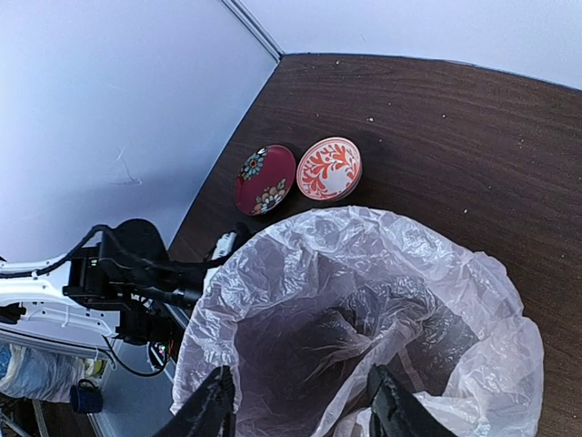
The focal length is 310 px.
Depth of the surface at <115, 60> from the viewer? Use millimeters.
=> 533 millimeters
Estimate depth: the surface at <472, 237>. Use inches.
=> 15.0 inches
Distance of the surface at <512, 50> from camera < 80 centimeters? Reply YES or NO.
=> YES
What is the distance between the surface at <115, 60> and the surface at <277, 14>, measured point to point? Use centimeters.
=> 40.0 centimeters
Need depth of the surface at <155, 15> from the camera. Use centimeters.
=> 55.4 centimeters
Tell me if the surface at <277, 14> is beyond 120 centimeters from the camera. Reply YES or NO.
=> NO
